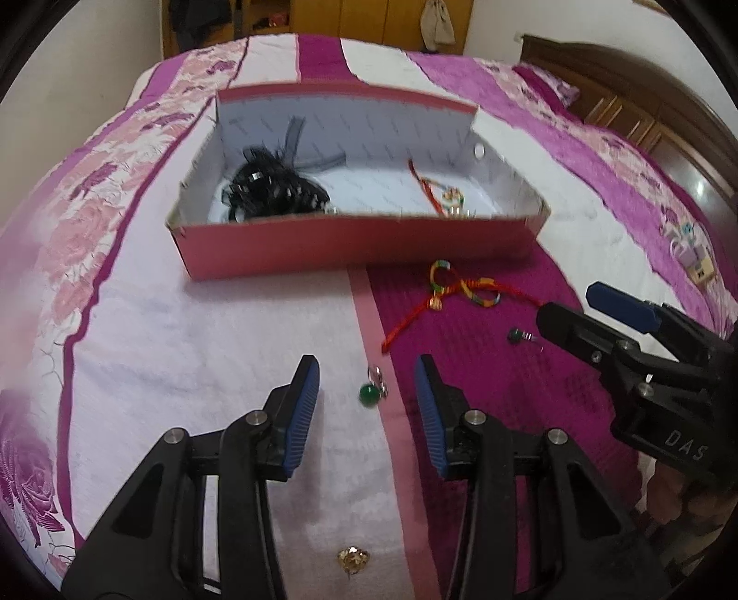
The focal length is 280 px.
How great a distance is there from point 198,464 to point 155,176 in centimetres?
29.9

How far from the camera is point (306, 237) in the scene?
0.149m

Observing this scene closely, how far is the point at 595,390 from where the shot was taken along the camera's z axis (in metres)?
0.141

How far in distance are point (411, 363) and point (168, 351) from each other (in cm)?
13.5

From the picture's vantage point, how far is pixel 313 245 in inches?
6.11

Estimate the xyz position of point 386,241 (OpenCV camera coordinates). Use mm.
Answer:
(13, -31, 164)

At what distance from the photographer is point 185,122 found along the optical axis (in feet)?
1.108

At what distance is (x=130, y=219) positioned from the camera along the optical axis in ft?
0.607

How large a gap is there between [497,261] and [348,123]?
7.56 inches

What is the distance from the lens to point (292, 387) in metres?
0.095

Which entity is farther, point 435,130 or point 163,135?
point 163,135

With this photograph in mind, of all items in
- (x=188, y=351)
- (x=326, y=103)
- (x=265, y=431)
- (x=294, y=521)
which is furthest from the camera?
(x=326, y=103)

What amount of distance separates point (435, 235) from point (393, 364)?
0.081 m

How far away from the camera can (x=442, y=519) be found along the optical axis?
0.098 m

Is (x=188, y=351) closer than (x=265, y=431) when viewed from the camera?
No

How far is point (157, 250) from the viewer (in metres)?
0.169

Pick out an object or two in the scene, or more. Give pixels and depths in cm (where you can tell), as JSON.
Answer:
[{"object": "gold ring", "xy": [353, 559]}, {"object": "black hairpiece", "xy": [272, 184], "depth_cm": 16.8}]

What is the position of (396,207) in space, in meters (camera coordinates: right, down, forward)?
(0.027, -0.072, 0.228)
